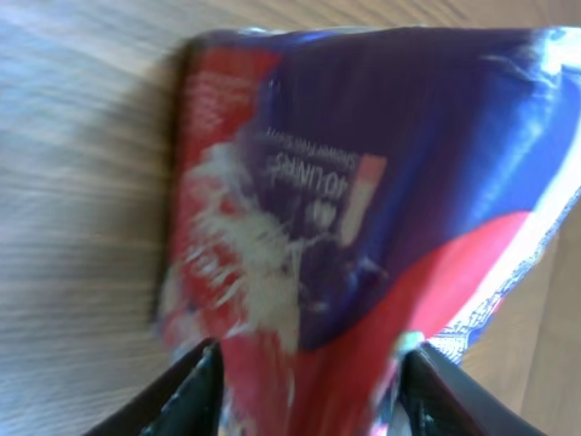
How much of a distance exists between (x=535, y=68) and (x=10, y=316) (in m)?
0.159

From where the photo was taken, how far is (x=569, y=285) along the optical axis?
0.594 m

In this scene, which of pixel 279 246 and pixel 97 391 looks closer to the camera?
pixel 279 246

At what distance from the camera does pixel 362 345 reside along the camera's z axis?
8.5 cm

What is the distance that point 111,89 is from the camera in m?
0.140

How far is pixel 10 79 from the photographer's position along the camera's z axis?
120mm

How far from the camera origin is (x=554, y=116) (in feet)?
0.240

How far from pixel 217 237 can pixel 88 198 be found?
0.048 metres

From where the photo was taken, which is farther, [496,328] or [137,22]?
[496,328]

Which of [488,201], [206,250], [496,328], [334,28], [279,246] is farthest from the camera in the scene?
[496,328]

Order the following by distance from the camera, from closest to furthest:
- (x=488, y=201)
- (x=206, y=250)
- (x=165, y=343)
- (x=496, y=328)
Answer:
(x=488, y=201) → (x=206, y=250) → (x=165, y=343) → (x=496, y=328)

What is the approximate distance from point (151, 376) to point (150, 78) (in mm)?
120

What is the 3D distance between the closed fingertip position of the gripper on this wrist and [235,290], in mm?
37

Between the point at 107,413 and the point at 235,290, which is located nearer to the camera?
the point at 235,290

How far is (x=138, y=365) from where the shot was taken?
0.162 m

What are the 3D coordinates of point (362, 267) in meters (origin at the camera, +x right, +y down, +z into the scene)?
(0.016, 0.011, 0.088)

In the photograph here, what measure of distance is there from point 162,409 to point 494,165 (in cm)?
7.4

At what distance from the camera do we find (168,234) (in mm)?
161

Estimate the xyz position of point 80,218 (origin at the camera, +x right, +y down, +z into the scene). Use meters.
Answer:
(-0.072, 0.000, 0.139)

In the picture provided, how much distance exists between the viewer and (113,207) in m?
0.146

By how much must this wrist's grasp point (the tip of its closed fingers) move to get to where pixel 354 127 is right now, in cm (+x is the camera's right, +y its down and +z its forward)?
(1.1, -5.7, 0.2)

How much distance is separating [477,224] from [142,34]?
0.131 m

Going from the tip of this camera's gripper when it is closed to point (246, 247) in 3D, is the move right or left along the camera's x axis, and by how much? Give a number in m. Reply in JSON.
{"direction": "left", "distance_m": 0.019}

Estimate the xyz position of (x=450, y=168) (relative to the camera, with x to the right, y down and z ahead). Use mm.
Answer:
(33, -10, 79)

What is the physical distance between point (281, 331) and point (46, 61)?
110 mm

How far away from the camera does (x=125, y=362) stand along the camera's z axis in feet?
0.519

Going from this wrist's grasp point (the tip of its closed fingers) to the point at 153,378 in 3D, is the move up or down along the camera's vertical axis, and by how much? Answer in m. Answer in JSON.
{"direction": "down", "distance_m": 0.033}
